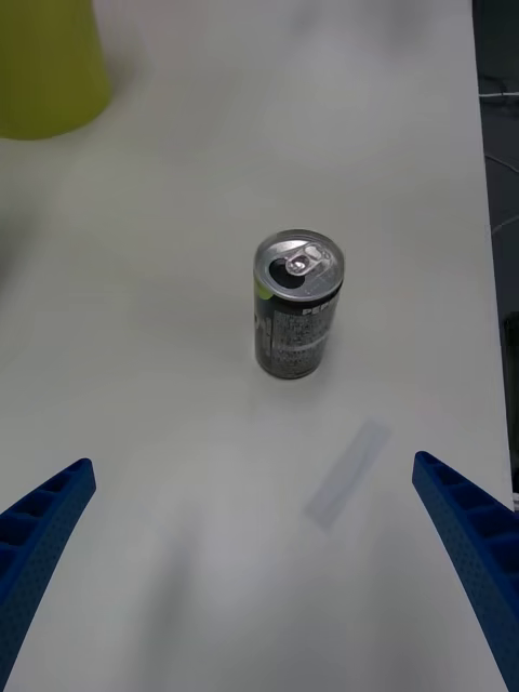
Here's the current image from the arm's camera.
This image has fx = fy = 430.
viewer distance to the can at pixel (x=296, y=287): 23.4 cm
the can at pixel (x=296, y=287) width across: 4.7 cm
